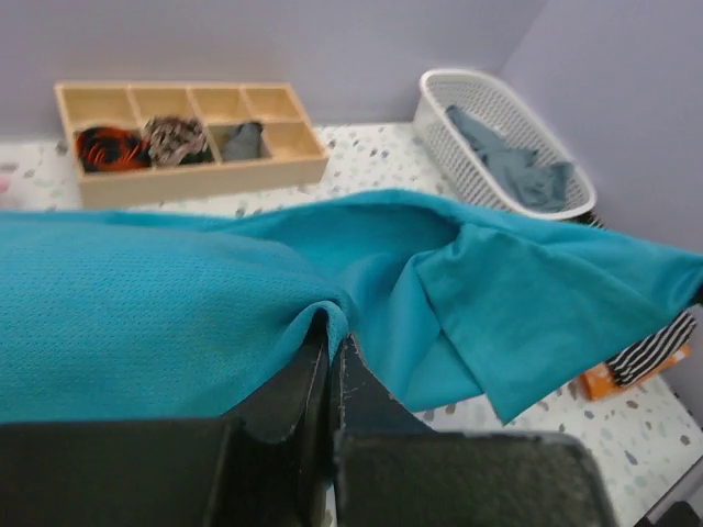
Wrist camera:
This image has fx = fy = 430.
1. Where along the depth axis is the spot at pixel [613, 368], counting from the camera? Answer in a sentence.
The z-distance from the camera to the spot at pixel [613, 368] is 57.6 cm.
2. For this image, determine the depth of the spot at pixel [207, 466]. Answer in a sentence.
Relative to the camera, the spot at pixel [207, 466] sits at a depth of 3.2 cm.
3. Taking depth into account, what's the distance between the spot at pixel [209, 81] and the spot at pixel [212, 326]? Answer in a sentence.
From the spot at pixel [209, 81] to the spot at pixel [212, 326] it is 56.4 cm.
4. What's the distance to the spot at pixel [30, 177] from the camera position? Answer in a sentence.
The spot at pixel [30, 177] has a depth from the camera of 48.8 cm.
